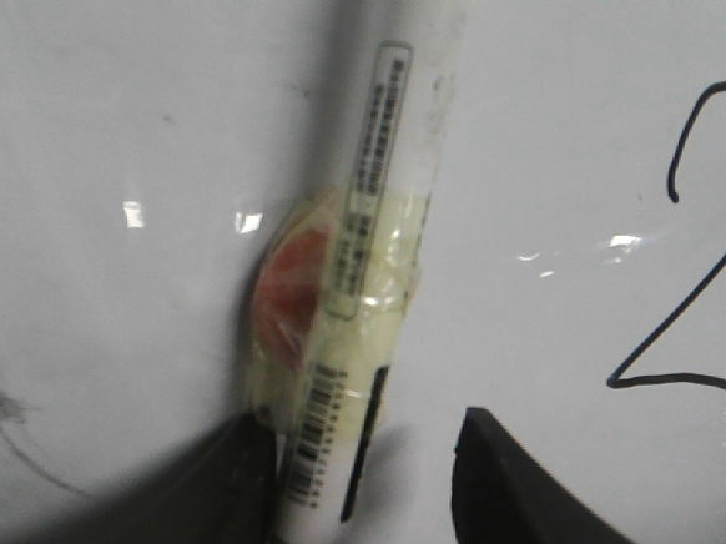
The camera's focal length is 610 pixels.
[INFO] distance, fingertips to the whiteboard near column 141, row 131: 7.0cm
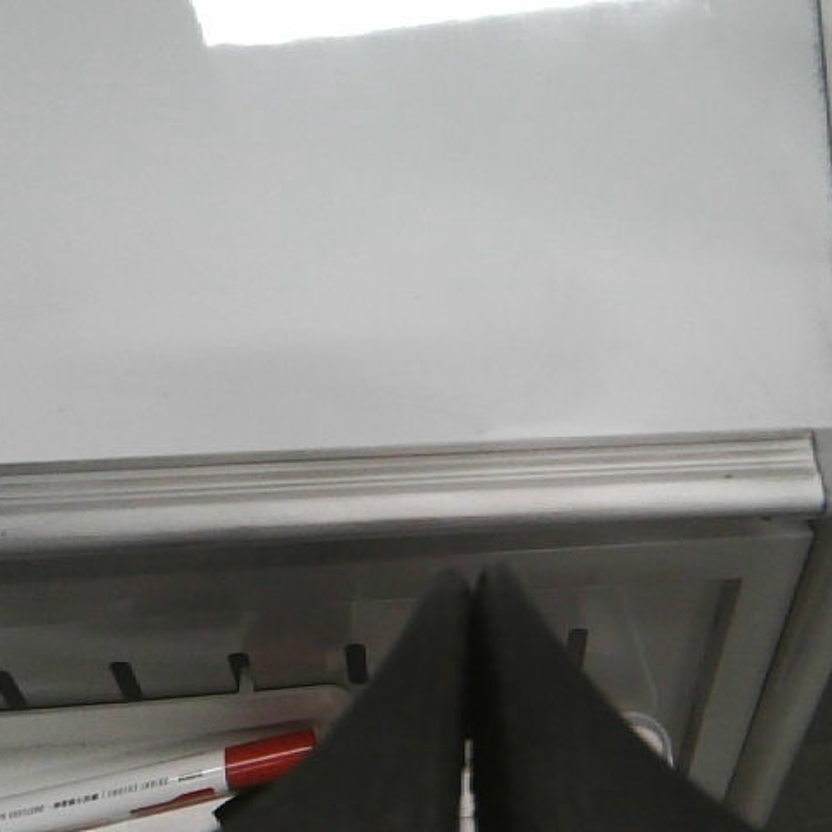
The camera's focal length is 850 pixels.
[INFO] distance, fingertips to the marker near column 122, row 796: 23.2cm
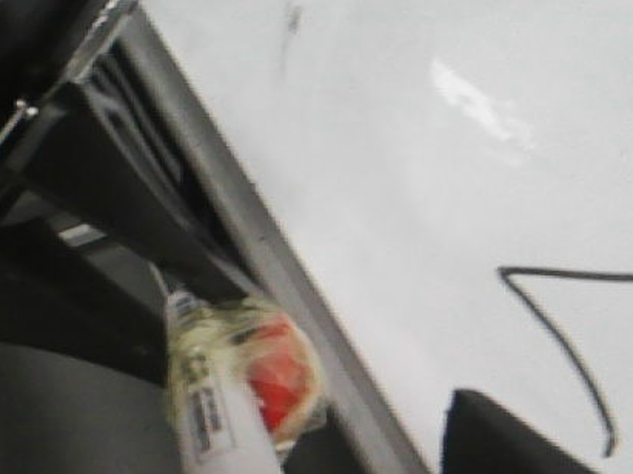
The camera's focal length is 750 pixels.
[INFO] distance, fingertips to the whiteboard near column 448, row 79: 18.4cm
